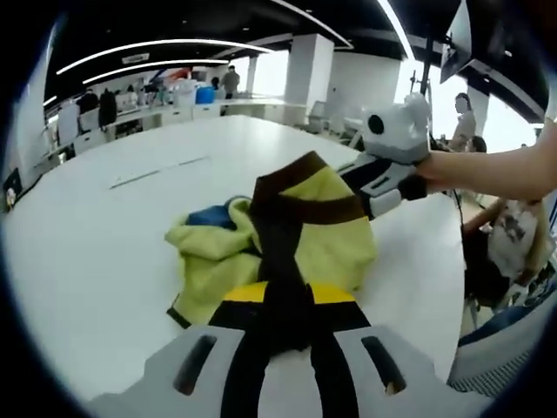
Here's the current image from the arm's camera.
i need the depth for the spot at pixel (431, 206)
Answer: 35.0 cm
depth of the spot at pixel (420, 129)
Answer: 14.9 cm
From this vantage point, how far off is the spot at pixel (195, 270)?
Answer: 13.7 cm
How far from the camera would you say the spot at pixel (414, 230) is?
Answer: 26.3 cm
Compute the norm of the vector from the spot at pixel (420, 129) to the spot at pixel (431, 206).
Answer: 30.2 cm
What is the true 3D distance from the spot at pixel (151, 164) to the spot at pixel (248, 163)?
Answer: 24.8 cm
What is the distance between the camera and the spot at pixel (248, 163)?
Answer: 39.9 cm
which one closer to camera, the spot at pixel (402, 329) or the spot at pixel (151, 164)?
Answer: the spot at pixel (402, 329)
